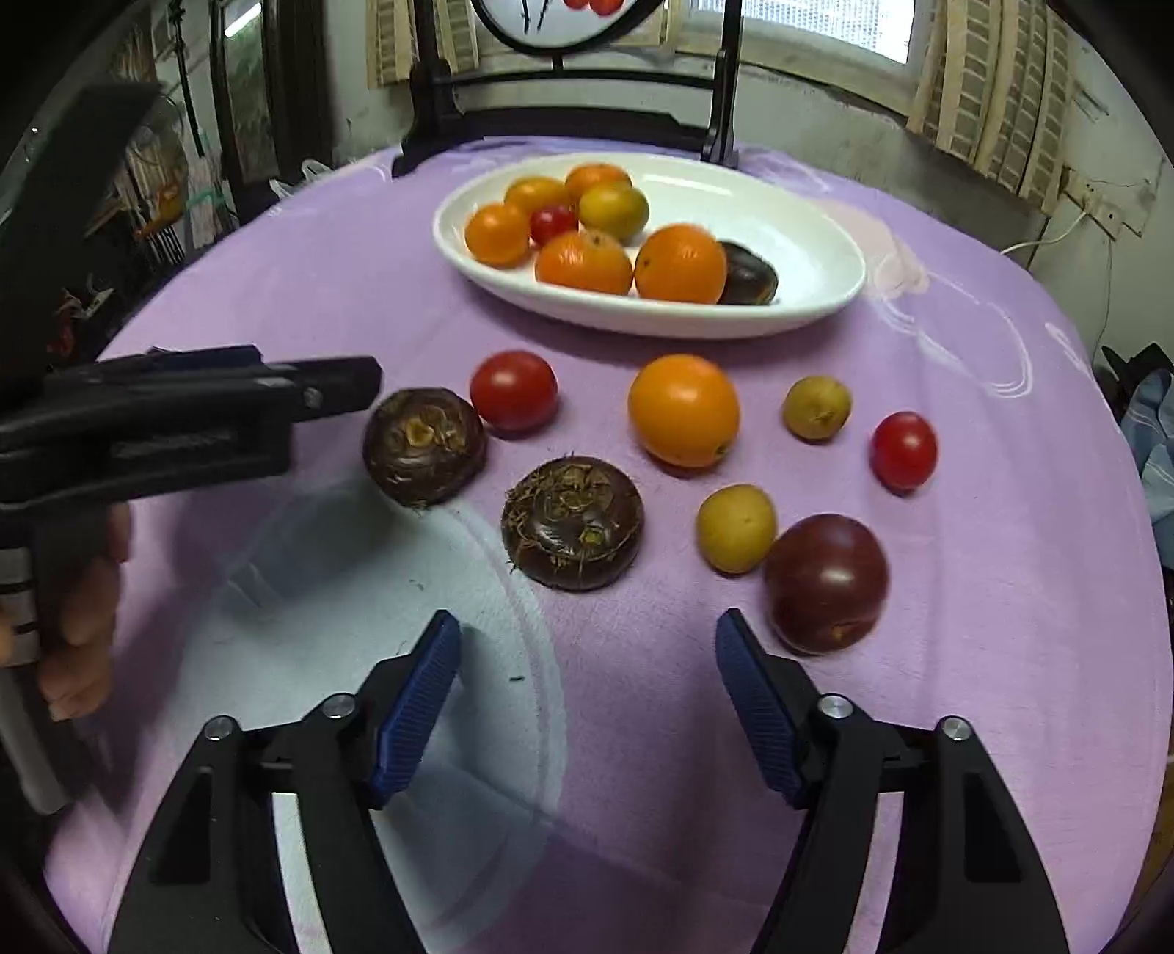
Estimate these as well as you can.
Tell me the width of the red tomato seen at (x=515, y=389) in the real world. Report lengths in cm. Just about 3.1cm.
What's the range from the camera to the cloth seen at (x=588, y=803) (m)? Depth: 0.102m.
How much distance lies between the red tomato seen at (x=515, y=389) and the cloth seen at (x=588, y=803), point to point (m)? Straight line: 0.131m.
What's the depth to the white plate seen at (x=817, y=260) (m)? 0.228m, roughly.
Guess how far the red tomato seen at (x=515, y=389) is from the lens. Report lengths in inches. Around 5.9in.
